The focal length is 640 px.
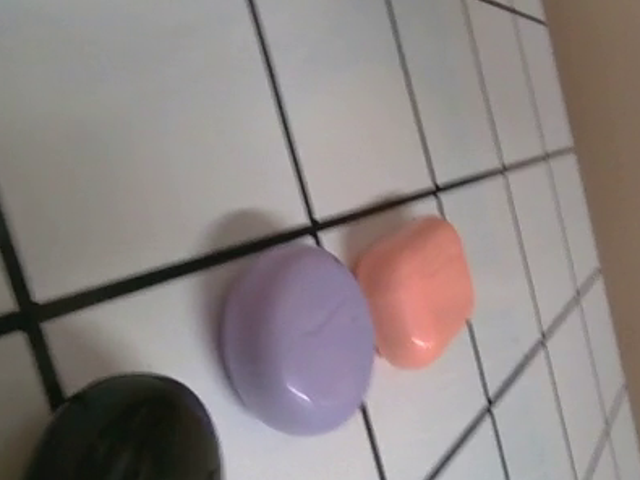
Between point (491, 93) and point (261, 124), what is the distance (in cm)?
22.2

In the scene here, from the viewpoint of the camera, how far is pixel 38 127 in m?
0.13

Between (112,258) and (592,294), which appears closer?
(112,258)

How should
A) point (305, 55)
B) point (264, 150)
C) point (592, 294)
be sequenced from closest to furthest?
point (264, 150), point (305, 55), point (592, 294)

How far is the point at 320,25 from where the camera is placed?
0.753 feet

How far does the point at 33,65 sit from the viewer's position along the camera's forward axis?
131 millimetres

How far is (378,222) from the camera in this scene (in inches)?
9.25

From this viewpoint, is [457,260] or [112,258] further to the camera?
[457,260]

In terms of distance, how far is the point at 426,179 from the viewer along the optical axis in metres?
0.28

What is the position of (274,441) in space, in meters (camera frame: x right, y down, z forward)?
(-0.012, 0.053, 0.165)

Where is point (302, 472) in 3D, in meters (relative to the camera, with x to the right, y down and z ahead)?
(-0.005, 0.064, 0.171)

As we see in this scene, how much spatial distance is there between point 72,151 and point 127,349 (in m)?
0.04

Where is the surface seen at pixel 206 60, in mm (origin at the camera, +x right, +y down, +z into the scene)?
(-30, -47, 175)

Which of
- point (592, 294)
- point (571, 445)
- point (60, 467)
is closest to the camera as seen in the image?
point (60, 467)

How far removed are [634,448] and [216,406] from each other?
0.48 metres

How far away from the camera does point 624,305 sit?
58.9cm

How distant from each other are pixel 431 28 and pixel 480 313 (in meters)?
0.14

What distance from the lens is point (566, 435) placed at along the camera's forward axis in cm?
37.3

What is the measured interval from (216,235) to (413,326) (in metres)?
0.08

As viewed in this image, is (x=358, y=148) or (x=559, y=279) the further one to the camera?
(x=559, y=279)

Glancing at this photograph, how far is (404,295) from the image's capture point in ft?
0.67

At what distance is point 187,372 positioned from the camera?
0.15 m

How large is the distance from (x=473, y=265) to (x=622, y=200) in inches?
13.37
